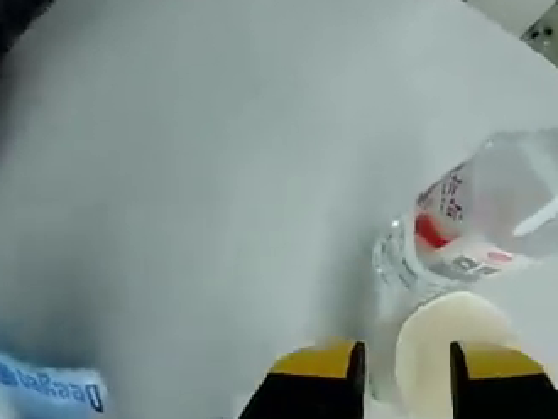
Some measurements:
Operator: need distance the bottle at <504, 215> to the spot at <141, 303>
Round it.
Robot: 0.20 m
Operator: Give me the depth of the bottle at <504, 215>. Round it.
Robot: 0.12 m
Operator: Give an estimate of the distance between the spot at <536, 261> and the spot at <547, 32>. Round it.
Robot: 3.30 m
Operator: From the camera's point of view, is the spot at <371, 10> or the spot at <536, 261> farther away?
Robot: the spot at <371, 10>
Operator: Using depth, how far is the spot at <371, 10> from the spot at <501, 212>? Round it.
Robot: 0.32 m
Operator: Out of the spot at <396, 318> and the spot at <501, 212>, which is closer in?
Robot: the spot at <501, 212>
